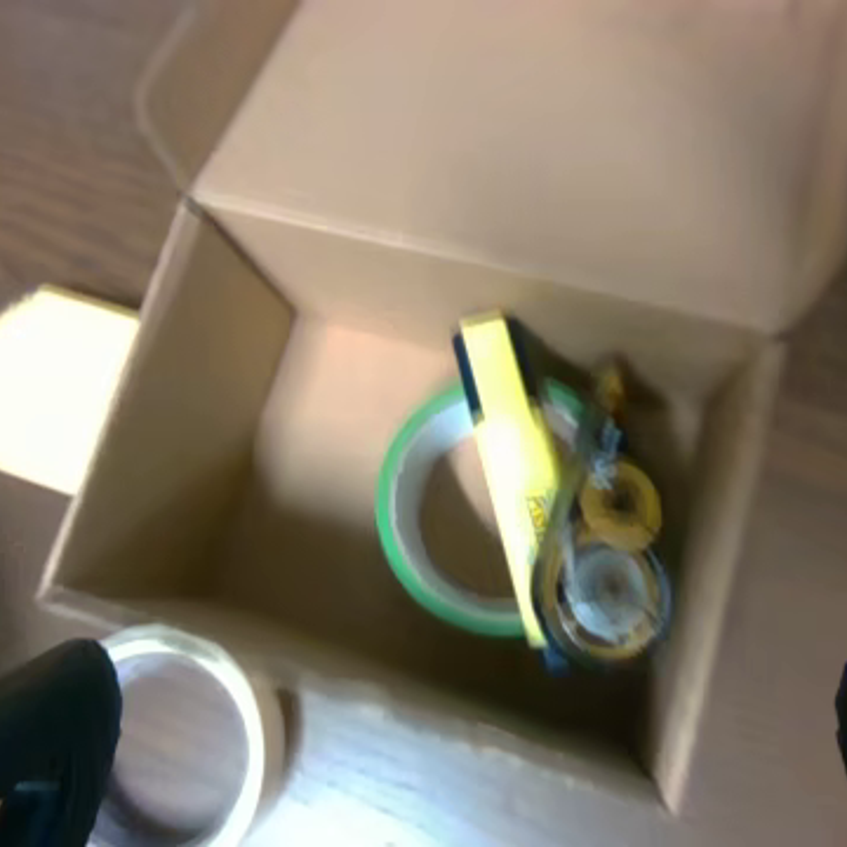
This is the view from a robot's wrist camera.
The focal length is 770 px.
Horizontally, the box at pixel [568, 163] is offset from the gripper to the right.
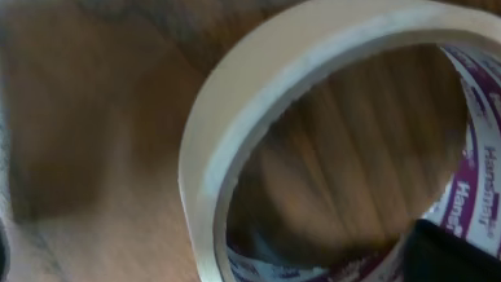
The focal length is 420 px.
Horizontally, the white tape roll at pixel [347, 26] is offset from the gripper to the right.
